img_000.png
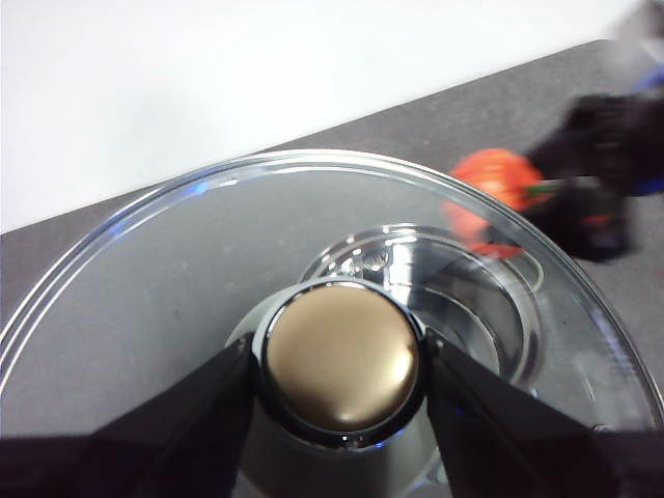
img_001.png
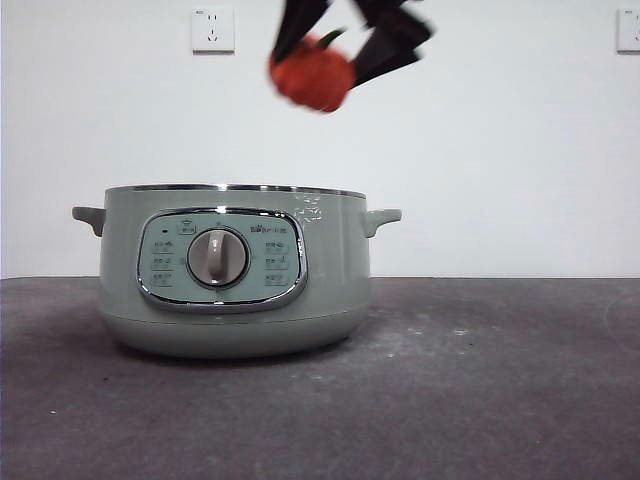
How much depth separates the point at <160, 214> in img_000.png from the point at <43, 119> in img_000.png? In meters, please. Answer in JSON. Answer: {"estimate_m": 0.469}
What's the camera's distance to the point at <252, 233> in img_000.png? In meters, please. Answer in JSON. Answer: {"estimate_m": 0.198}
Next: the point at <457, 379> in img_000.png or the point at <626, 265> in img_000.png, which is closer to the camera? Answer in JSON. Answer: {"estimate": "point at <457, 379> in img_000.png"}
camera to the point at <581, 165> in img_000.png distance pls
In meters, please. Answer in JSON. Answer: {"estimate_m": 0.331}
